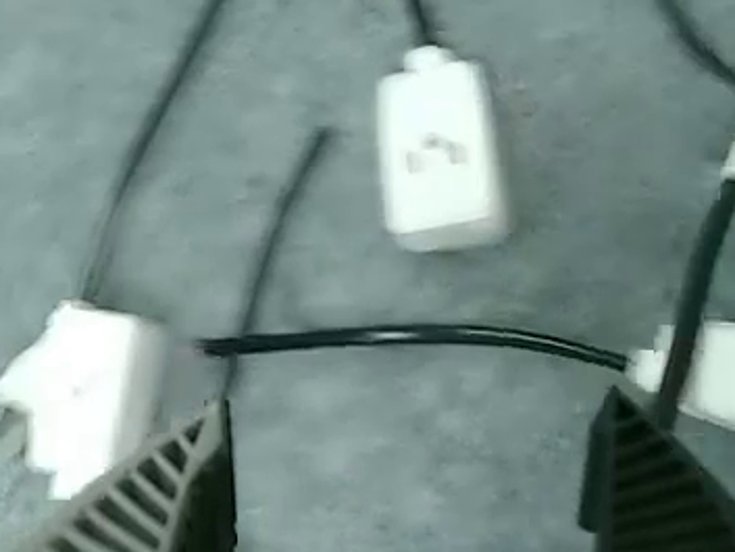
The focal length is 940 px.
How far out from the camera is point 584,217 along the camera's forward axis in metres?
0.26

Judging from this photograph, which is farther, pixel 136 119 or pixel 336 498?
pixel 136 119

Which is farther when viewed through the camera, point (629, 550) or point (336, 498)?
point (336, 498)

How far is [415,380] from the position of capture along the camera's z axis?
261 mm

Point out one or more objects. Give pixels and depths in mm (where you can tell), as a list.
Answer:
- white two-prong plug (82, 386): 276 mm
- white outlet socket (440, 155): 257 mm
- black cord (400, 338)

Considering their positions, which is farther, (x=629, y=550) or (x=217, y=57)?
(x=217, y=57)

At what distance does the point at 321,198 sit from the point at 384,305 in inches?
1.64

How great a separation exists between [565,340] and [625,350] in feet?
0.05

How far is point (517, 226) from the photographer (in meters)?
0.27

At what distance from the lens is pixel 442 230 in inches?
9.98

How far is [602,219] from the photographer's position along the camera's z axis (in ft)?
0.84

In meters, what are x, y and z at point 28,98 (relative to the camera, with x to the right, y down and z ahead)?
(-0.128, -0.067, 0.349)

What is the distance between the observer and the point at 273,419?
27.3 centimetres

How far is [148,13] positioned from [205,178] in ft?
0.25

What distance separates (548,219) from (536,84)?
0.140 ft

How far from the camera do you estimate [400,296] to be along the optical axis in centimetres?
27.1

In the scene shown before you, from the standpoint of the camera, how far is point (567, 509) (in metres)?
0.24

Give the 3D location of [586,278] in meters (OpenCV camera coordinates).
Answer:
(0.058, 0.001, 0.253)
